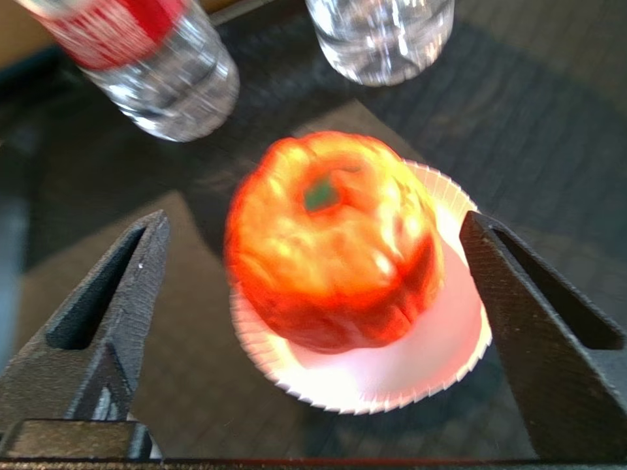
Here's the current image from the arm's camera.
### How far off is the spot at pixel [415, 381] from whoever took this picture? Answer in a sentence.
Judging by eye, the spot at pixel [415, 381] is 5.6 inches from the camera.

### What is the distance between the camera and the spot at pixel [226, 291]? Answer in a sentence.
From the lens, the spot at pixel [226, 291] is about 7.7 inches away.

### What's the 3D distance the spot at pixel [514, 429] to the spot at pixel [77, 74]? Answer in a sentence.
A straight line from the spot at pixel [514, 429] to the spot at pixel [77, 74] would be 12.8 inches long.

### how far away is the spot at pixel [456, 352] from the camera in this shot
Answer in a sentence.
The spot at pixel [456, 352] sits 5.6 inches from the camera.

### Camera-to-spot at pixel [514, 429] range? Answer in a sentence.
Relative to the camera, the spot at pixel [514, 429] sits at a depth of 5.7 inches.

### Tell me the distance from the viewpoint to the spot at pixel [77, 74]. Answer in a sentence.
The range from the camera to the spot at pixel [77, 74] is 11.2 inches.

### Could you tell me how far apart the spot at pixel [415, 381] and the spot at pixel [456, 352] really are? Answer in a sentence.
The vector from the spot at pixel [415, 381] to the spot at pixel [456, 352] has a length of 0.6 inches.

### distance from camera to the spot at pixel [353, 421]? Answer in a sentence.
In camera coordinates, the spot at pixel [353, 421] has a depth of 6.3 inches.

